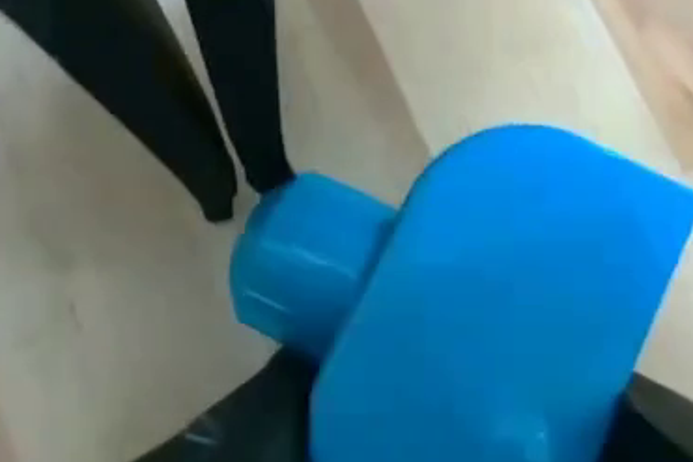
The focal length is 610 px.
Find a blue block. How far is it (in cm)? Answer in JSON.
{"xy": [497, 356], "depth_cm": 7.9}
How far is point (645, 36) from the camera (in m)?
0.11
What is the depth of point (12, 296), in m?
0.10
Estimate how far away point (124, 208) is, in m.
0.10
